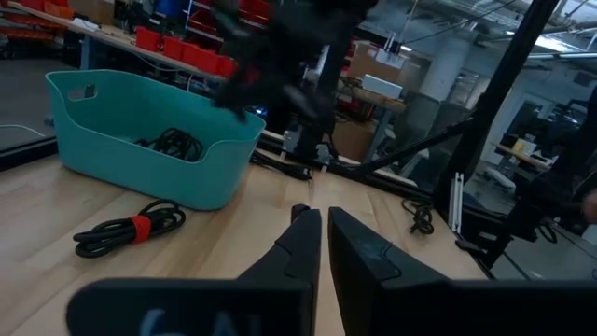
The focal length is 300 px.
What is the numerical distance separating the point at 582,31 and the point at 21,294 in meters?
5.698

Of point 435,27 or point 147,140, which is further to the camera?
point 435,27

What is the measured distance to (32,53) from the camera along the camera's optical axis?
346.9 cm

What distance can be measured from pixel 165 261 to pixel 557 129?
5.379 m

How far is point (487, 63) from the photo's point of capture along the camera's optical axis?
4408 mm

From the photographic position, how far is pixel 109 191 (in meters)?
0.388

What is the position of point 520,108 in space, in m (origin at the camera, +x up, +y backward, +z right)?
(0.911, -4.337, 3.193)

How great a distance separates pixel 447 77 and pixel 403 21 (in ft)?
3.464

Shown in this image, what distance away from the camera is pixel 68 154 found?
1.253 ft

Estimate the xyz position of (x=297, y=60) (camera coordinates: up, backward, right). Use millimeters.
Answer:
(133, -360, -5)

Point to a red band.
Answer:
[141,229]

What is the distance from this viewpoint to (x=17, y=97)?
2548 millimetres

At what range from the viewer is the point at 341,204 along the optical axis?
24.03 inches

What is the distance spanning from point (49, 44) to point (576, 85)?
6863 mm

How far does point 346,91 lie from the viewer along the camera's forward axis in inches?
83.84

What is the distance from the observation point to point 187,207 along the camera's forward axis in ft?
1.364

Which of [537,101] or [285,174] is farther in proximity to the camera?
[537,101]

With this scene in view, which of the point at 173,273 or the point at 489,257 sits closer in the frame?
the point at 173,273
